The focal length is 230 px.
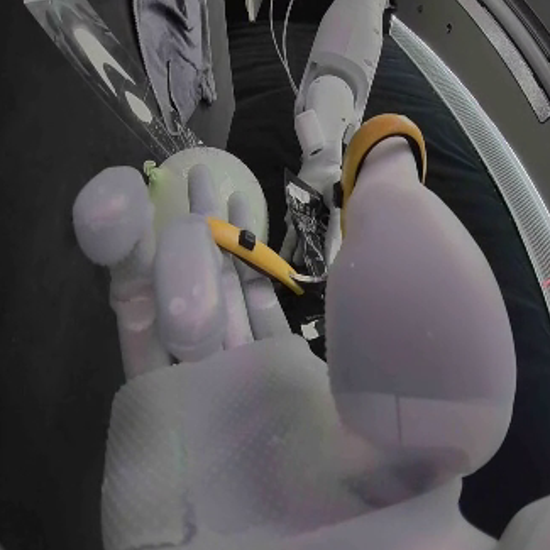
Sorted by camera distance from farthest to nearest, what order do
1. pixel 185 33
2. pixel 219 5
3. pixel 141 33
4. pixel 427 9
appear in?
1. pixel 427 9
2. pixel 219 5
3. pixel 185 33
4. pixel 141 33

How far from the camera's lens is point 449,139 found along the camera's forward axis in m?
1.177

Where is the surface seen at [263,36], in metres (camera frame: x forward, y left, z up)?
(1.641, 0.160, 1.760)

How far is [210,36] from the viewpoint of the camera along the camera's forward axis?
0.421 m

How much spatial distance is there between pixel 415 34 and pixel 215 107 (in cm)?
237.9

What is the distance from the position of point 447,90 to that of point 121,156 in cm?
221.2

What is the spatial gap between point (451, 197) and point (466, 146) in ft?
1.921

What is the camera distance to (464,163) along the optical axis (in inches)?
43.46

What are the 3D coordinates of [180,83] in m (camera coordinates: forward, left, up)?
(0.315, 0.170, 0.252)

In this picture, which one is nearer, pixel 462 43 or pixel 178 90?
pixel 178 90

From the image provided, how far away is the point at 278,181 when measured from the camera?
980mm

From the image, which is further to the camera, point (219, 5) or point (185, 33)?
point (219, 5)

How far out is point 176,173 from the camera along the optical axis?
21.0cm

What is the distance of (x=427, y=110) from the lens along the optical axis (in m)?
1.286

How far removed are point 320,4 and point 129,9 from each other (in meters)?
2.633

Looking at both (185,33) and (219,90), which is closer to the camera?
(185,33)

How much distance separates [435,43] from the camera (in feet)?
4.064

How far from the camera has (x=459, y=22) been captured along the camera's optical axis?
0.926m

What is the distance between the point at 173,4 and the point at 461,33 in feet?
6.882

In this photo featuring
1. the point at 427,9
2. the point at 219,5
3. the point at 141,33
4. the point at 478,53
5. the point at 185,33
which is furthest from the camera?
the point at 427,9

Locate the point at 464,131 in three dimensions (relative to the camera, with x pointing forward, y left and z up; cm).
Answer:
(121.2, -146.1, 84.4)

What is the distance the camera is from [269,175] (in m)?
1.006

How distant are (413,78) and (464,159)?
0.873 meters
